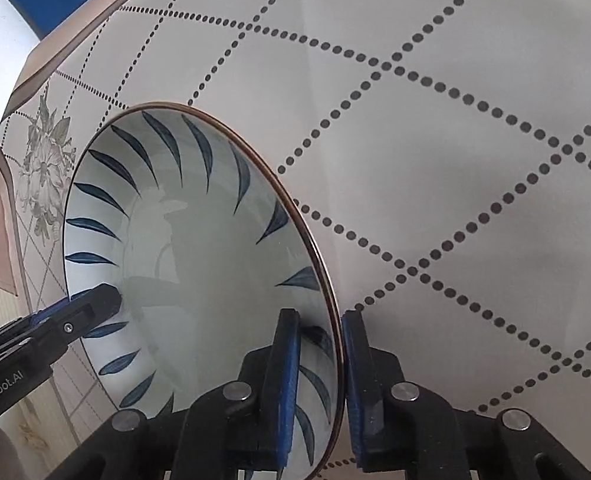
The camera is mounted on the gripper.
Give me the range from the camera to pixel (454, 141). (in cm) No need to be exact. 10
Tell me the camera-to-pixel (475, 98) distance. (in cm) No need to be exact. 9
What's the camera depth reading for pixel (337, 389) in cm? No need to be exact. 10
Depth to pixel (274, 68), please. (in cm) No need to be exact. 13
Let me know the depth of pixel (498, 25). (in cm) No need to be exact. 8
